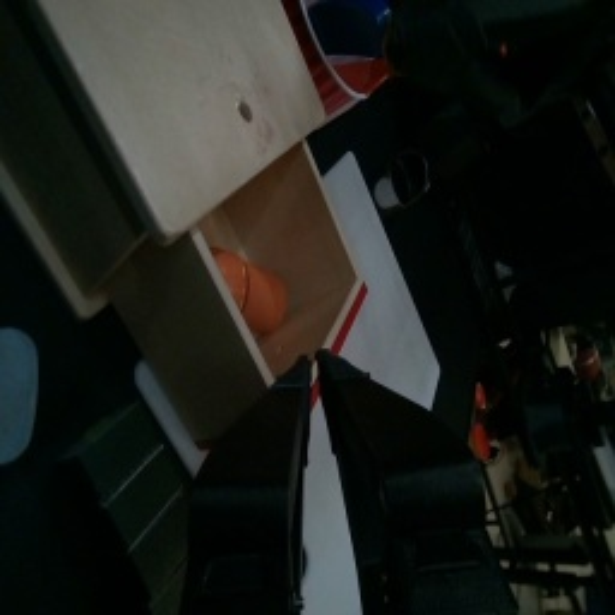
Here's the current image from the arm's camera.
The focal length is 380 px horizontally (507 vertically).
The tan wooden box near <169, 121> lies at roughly fifteen centimetres from the camera.
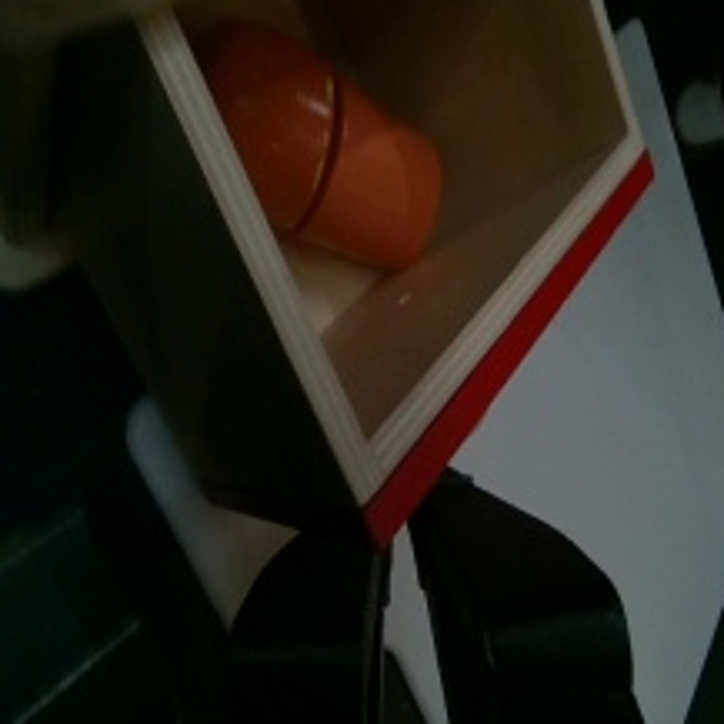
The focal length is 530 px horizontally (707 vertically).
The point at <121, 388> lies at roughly fifteen centimetres from the camera.
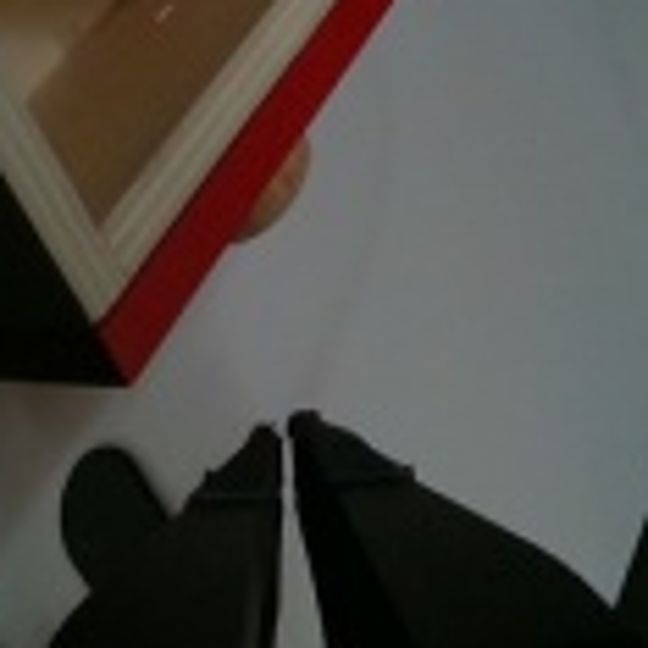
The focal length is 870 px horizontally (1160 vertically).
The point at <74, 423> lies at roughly nineteen centimetres from the camera.
